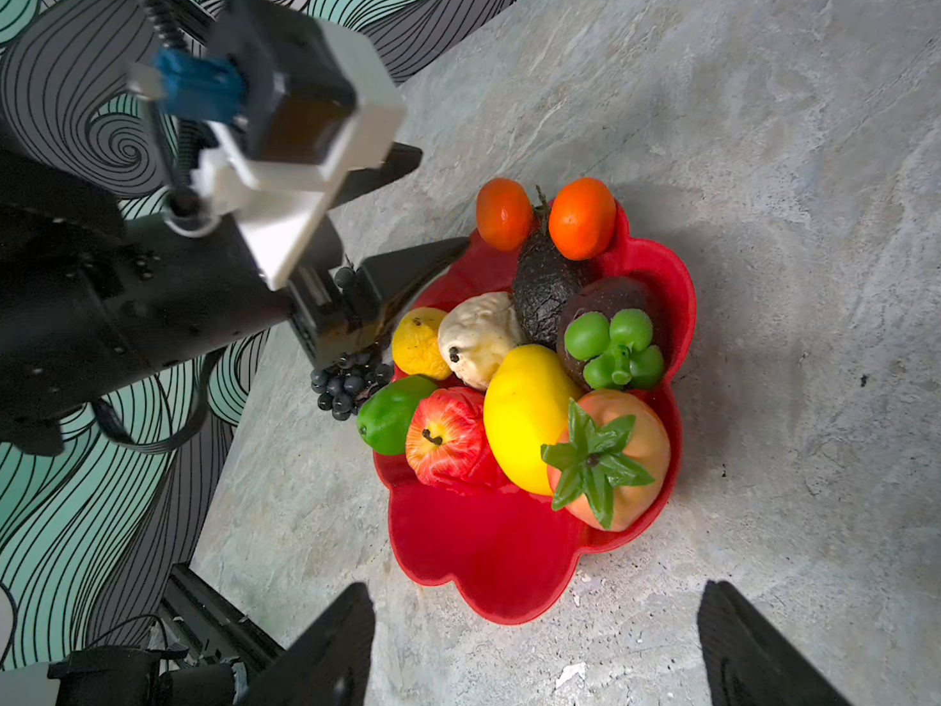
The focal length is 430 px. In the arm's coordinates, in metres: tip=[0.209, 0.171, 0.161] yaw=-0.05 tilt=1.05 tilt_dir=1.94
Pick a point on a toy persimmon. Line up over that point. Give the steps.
Toy persimmon: at (618, 466)
Spot straight below the gripper: (720, 596)
Offset right in the image ~ -0.012 m
Offset up in the image ~ 0.046 m
Image right, in the arm's axes = (cos(yaw), sin(yaw)) = (cos(-0.05), sin(-0.05)) = (0.999, -0.050)
Image up, in the arm's axes = (-sin(yaw), cos(yaw)) = (0.050, 0.999)
Move = offset right * image right + offset up * image up = -0.012 * (0.999, -0.050) + 0.046 * (0.050, 0.999) = (-0.010, 0.047) m
New position = tip + move = (0.209, 0.171) + (-0.010, 0.047) = (0.199, 0.218) m
Length of the move = sqrt((-0.010)**2 + 0.047**2) = 0.048 m
Lined up to begin with (within 0.02 m)? 0.048 >= 0.02, so no
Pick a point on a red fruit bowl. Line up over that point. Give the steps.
Red fruit bowl: at (488, 553)
Spot straight below the gripper: (720, 596)
Offset right in the image ~ -0.128 m
Offset up in the image ~ 0.022 m
Image right, in the arm's axes = (cos(yaw), sin(yaw)) = (cos(-0.05), sin(-0.05)) = (0.999, -0.050)
Image up, in the arm's axes = (-sin(yaw), cos(yaw)) = (0.050, 0.999)
Move = offset right * image right + offset up * image up = -0.128 * (0.999, -0.050) + 0.022 * (0.050, 0.999) = (-0.127, 0.028) m
New position = tip + move = (0.209, 0.171) + (-0.127, 0.028) = (0.082, 0.199) m
Length of the move = sqrt((-0.127)**2 + 0.028**2) = 0.130 m
Lined up to begin with (within 0.02 m)? 0.130 >= 0.02, so no
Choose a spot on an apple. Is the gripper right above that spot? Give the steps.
Apple: at (444, 440)
Spot straight below the gripper: (720, 596)
Offset right in the image ~ -0.135 m
Offset up in the image ~ 0.081 m
Image right, in the arm's axes = (cos(yaw), sin(yaw)) = (cos(-0.05), sin(-0.05)) = (0.999, -0.050)
Image up, in the arm's axes = (-sin(yaw), cos(yaw)) = (0.050, 0.999)
Move = offset right * image right + offset up * image up = -0.135 * (0.999, -0.050) + 0.081 * (0.050, 0.999) = (-0.131, 0.088) m
New position = tip + move = (0.209, 0.171) + (-0.131, 0.088) = (0.078, 0.259) m
Length of the move = sqrt((-0.131)**2 + 0.088**2) = 0.158 m
Lined up (within 0.02 m)? 0.158 >= 0.02, so no
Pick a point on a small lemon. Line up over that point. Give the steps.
Small lemon: at (417, 342)
Spot straight below the gripper: (720, 596)
Offset right in the image ~ -0.174 m
Offset up in the image ~ 0.158 m
Image right, in the arm's axes = (cos(yaw), sin(yaw)) = (cos(-0.05), sin(-0.05)) = (0.999, -0.050)
Image up, in the arm's axes = (-sin(yaw), cos(yaw)) = (0.050, 0.999)
Move = offset right * image right + offset up * image up = -0.174 * (0.999, -0.050) + 0.158 * (0.050, 0.999) = (-0.166, 0.167) m
New position = tip + move = (0.209, 0.171) + (-0.166, 0.167) = (0.043, 0.338) m
Length of the move = sqrt((-0.166)**2 + 0.167**2) = 0.235 m
Lined up to begin with (within 0.02 m)? 0.235 >= 0.02, so no
